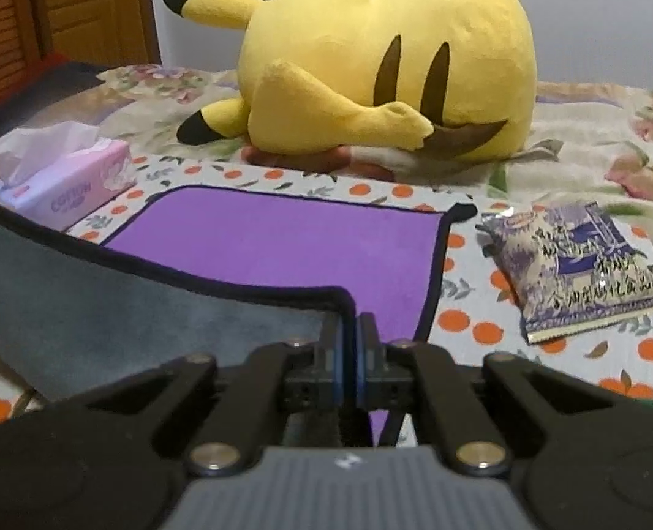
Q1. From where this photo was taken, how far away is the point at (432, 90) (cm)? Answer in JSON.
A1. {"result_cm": 45.1}

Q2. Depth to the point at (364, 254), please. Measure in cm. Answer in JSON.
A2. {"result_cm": 34.9}

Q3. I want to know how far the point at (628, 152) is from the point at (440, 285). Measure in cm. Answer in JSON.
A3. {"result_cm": 41.3}

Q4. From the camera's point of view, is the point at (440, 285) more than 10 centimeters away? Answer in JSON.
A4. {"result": true}

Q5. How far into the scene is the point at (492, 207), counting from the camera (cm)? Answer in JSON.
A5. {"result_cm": 39.9}

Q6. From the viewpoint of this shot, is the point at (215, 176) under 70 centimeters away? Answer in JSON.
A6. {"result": true}

